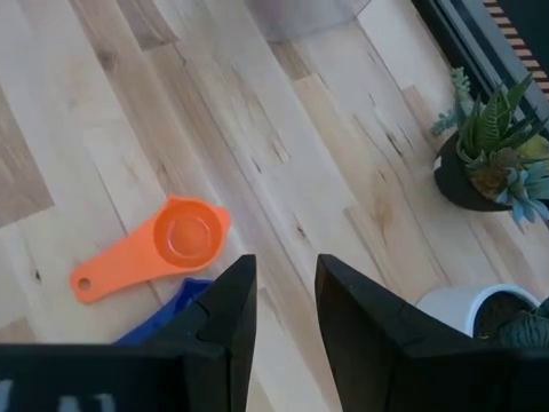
(1) How far is pixel (351, 252) from where the picture was taken, in mm? No need to be exact.
Solution: 378 mm.
(2) How far would I have to move to get from pixel (220, 183) to pixel (351, 252) in a straight line, in mm? No need to be exact.
Solution: 147 mm.
(3) Work out which of pixel (220, 183) and pixel (335, 109) is closer to the camera.
Solution: Pixel (220, 183).
